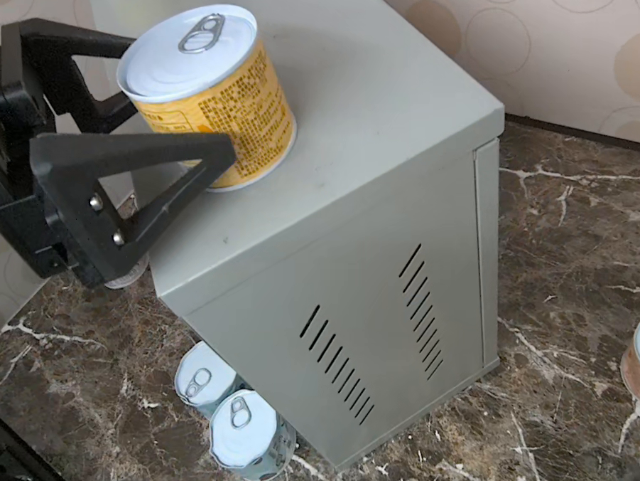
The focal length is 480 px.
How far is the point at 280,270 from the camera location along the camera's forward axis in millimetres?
272

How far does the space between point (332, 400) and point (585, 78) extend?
56.8cm

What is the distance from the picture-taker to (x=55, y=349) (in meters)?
0.736

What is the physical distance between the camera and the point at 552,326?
528mm

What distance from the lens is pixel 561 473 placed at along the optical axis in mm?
447

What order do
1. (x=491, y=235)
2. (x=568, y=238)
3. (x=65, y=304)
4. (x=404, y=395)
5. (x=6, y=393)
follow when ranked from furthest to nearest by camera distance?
1. (x=65, y=304)
2. (x=6, y=393)
3. (x=568, y=238)
4. (x=404, y=395)
5. (x=491, y=235)

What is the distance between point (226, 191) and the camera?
0.279 meters

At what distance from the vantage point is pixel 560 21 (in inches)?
24.13

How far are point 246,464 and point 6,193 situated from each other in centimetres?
36.1

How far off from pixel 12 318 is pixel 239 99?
712 millimetres

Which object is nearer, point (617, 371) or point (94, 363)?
point (617, 371)

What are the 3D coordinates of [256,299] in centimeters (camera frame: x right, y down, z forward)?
(-3.3, 3.1, 28.1)

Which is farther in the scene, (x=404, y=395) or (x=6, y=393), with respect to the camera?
(x=6, y=393)

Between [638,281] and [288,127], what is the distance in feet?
1.568

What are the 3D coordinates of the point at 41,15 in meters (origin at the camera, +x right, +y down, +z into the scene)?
(-0.398, -0.310, 0.758)

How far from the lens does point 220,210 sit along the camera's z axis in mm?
272

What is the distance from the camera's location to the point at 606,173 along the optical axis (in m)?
0.619

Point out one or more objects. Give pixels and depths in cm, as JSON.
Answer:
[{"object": "orange-yellow can", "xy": [215, 58], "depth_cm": 24.3}]
